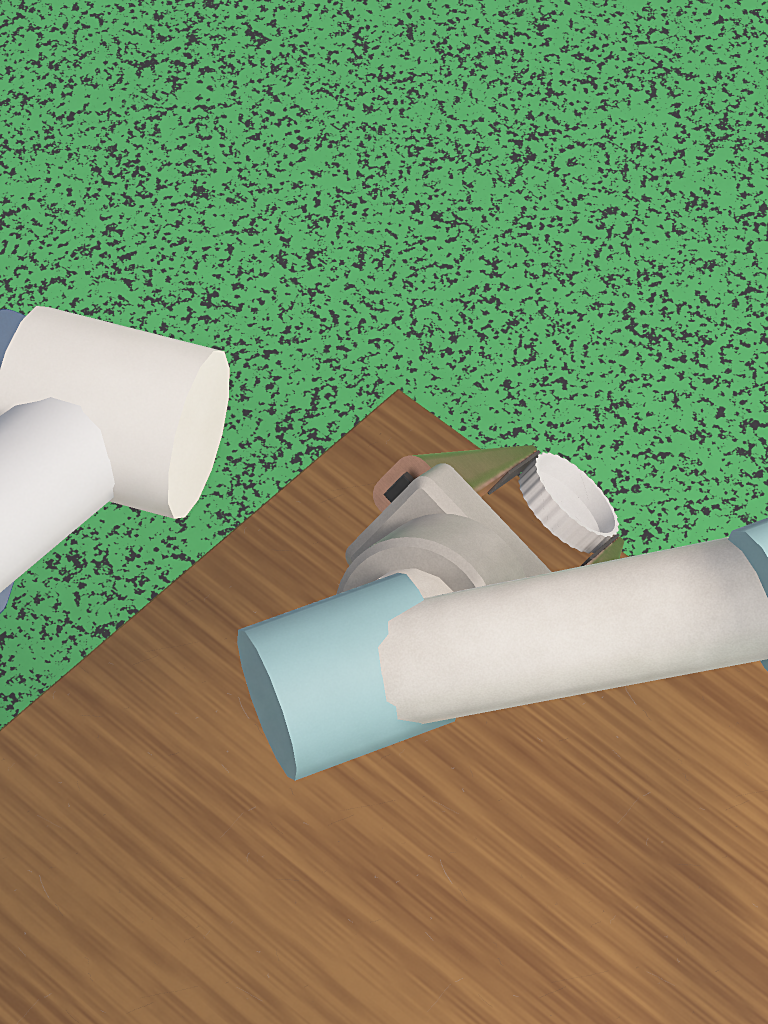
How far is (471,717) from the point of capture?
1.653 metres

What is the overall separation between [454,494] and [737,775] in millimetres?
473

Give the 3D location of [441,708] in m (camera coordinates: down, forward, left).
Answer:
(0.071, 1.084, -0.021)

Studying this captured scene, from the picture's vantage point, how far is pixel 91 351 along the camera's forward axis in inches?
47.80

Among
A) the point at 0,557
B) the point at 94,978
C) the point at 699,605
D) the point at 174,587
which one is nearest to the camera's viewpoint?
the point at 699,605

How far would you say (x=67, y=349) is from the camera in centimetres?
121.5

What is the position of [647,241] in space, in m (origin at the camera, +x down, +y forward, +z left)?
(-0.277, 3.051, -0.270)

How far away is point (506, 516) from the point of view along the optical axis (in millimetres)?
1732

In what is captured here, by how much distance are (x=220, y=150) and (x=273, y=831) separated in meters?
1.622

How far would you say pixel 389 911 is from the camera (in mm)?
1583

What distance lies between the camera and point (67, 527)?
1.205m

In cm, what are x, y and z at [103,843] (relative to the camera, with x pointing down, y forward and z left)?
(17.9, 161.0, 15.1)

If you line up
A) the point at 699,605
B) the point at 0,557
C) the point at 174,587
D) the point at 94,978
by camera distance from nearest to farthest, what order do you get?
1. the point at 699,605
2. the point at 0,557
3. the point at 94,978
4. the point at 174,587

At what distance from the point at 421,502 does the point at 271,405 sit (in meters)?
1.736

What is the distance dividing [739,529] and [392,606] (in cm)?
13.2

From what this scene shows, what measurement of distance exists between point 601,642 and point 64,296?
2.019 meters

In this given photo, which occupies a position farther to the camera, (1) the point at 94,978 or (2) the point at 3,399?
(1) the point at 94,978

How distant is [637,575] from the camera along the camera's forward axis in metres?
1.061

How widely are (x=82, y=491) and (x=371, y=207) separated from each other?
6.266 feet

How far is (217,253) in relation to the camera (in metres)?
3.050

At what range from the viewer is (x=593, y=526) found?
1.364 metres

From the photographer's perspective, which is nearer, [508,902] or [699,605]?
[699,605]
